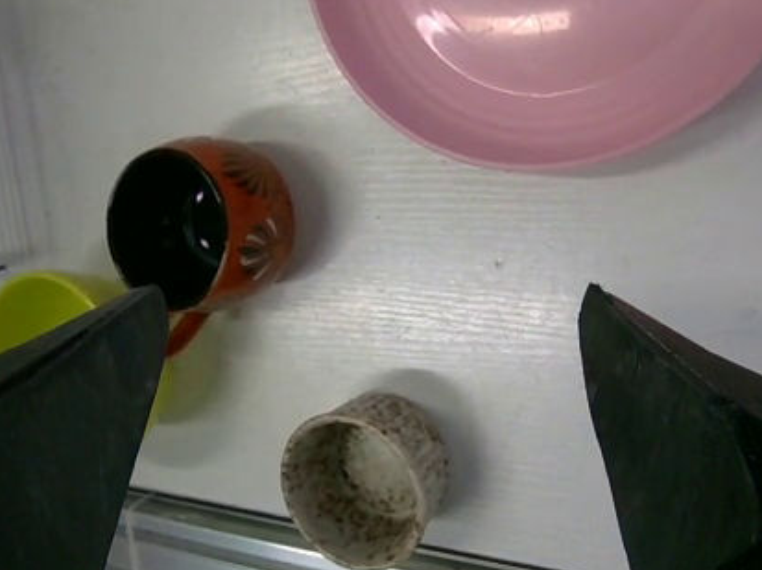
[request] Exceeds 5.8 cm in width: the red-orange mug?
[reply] yes
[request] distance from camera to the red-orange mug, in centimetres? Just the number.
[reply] 36.6
